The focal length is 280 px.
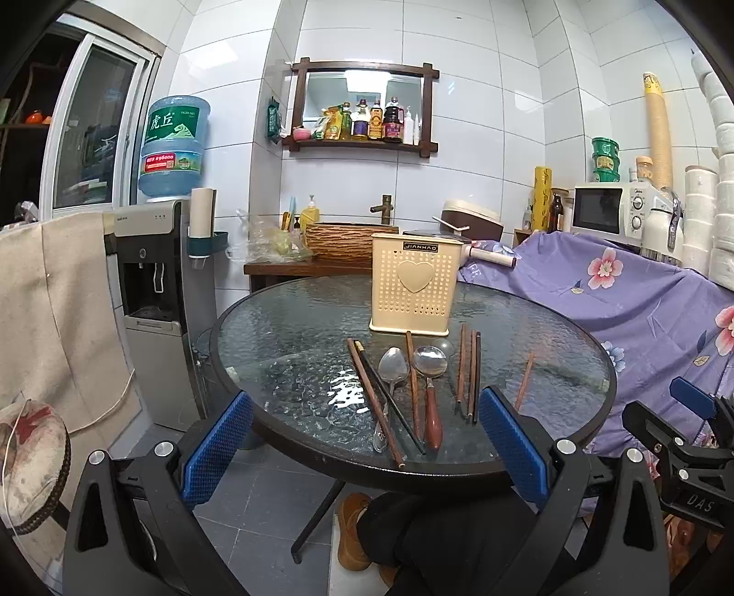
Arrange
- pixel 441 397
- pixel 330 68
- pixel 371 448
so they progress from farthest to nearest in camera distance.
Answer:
pixel 330 68 → pixel 441 397 → pixel 371 448

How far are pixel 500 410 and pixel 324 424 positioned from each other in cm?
19.7

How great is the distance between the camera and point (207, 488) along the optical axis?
0.208 ft

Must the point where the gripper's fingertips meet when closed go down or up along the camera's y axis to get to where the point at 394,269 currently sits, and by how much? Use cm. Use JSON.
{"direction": "up", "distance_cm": 9.6}

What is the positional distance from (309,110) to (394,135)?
499mm

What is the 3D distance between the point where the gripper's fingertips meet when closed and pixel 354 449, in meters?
0.124

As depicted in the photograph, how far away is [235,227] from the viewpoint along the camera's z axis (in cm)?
99.3

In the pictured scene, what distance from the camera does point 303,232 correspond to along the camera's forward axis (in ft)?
4.141

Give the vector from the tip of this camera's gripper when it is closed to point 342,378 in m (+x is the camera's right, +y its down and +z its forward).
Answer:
(-0.028, 0.049, 0.200)

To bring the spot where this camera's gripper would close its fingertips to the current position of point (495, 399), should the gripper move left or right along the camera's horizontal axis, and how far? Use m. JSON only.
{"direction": "right", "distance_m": 0.050}

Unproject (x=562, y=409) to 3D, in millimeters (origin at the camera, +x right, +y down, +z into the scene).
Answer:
(235, 121, 263)

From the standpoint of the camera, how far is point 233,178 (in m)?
0.930

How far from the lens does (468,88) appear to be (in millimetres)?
1133

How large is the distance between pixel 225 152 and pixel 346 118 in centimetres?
60.9

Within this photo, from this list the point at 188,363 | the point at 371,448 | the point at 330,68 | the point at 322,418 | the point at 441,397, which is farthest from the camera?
the point at 330,68

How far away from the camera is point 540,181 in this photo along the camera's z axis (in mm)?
1146

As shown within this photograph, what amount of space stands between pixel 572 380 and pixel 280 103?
60.17 inches

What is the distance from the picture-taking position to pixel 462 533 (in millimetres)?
205

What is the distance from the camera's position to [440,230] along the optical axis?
51.96 inches

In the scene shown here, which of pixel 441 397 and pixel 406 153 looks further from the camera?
pixel 406 153

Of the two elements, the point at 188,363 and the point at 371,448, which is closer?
the point at 371,448

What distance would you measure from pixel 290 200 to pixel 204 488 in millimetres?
1463

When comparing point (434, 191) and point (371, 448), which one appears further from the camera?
point (434, 191)

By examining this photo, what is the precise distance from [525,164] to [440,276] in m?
1.396

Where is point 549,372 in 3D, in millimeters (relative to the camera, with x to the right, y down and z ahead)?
(272, 94, 346)

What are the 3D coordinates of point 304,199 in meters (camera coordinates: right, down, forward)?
(-0.318, -0.560, 1.347)

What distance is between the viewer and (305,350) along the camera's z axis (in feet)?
1.290
